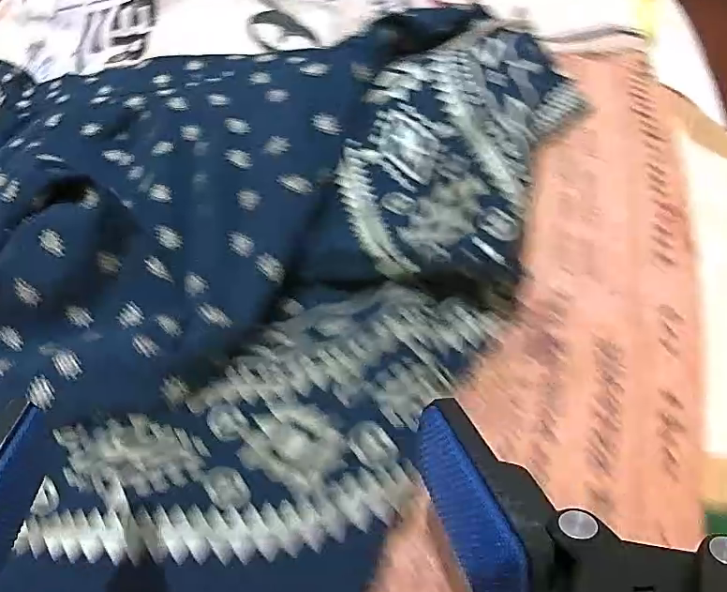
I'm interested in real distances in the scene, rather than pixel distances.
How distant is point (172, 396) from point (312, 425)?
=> ~5.2 cm
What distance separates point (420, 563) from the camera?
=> About 15.8 cm.
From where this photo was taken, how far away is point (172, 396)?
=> Around 19.6 cm.
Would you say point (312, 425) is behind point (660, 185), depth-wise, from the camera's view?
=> Nope
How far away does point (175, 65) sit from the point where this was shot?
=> Approximately 33.4 cm.
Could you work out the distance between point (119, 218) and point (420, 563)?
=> About 18.6 cm apart.
